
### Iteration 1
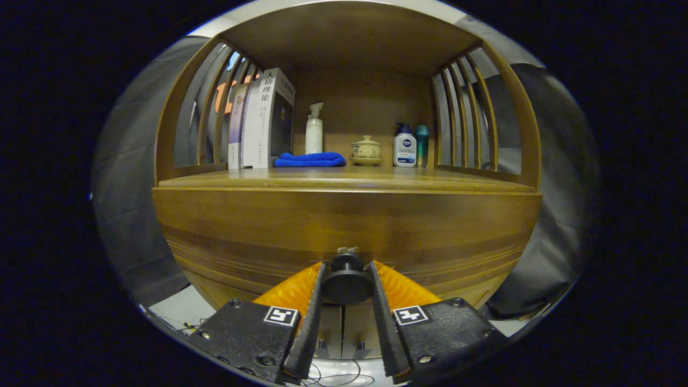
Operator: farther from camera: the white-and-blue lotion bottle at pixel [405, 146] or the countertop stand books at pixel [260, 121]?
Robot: the white-and-blue lotion bottle
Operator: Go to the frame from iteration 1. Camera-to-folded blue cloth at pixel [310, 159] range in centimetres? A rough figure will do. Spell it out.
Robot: thirty-three centimetres

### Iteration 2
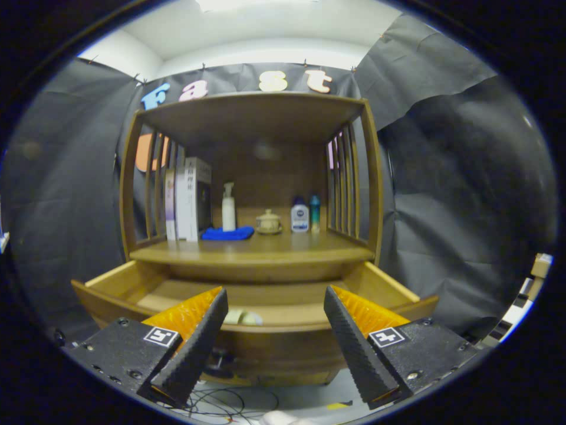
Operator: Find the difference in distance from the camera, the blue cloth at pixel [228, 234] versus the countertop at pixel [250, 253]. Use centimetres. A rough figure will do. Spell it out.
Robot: thirteen centimetres
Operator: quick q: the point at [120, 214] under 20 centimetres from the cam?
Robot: no
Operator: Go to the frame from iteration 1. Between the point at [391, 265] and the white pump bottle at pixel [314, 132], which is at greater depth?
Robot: the white pump bottle at pixel [314, 132]

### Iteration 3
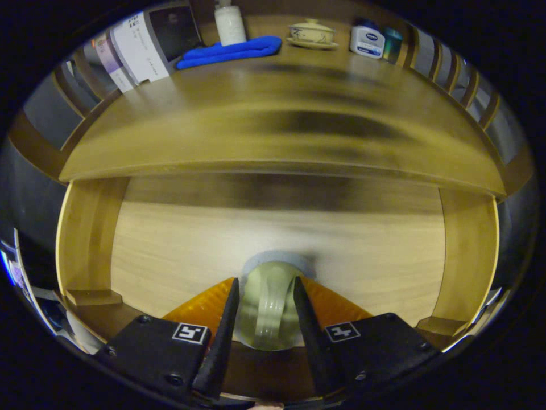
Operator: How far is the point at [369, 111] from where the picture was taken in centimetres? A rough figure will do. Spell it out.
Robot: ten centimetres
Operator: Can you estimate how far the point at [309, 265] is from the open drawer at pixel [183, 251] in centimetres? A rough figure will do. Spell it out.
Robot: fourteen centimetres
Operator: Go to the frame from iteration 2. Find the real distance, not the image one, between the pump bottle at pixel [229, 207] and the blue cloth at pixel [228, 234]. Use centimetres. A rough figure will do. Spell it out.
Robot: fourteen centimetres
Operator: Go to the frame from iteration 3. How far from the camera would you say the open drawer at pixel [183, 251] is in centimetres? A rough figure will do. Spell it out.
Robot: nineteen centimetres
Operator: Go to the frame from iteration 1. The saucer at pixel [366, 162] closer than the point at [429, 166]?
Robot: yes
